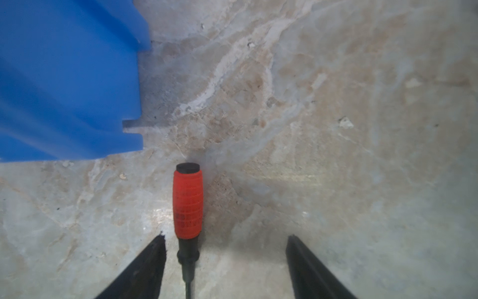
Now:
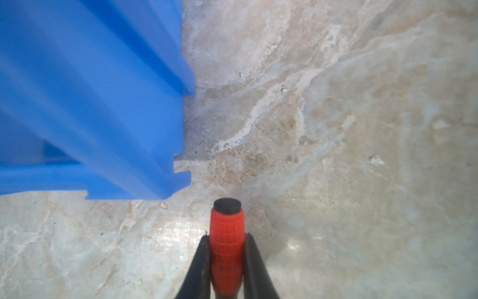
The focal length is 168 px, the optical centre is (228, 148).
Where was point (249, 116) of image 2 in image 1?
[213, 76]
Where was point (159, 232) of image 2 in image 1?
[120, 204]
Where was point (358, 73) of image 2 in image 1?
[331, 24]
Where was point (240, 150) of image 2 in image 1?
[203, 114]
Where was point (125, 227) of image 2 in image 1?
[83, 201]
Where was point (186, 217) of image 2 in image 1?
[148, 188]
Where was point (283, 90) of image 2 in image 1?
[250, 44]
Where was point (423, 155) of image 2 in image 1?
[392, 117]
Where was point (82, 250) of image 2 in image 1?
[38, 226]
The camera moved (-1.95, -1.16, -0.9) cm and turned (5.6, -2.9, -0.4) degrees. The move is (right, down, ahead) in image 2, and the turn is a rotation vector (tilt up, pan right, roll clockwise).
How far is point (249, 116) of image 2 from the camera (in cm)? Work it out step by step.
In image 1: (213, 76)
Lens distortion: small
With the camera's turn undone = (213, 76) rotated by (-5.6, 2.9, 0.4) degrees = (222, 95)
Disparity in x = 222 - 249 = -27 px
Pixels from centre = 222 - 228 = -6 px
Depth = (focal length * move right - pixels from centre * move ahead) / disparity = (168 * (-1.95) - (-6) * (-0.9)) / (-27) = (-327.6 - 5.4) / (-27) = -333 / (-27) = 12.3 cm
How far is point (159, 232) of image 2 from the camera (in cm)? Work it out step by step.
In image 1: (120, 204)
Lens distortion: small, but non-square pixels can throw off triangulation
Depth by eye ≈ 13.3 cm
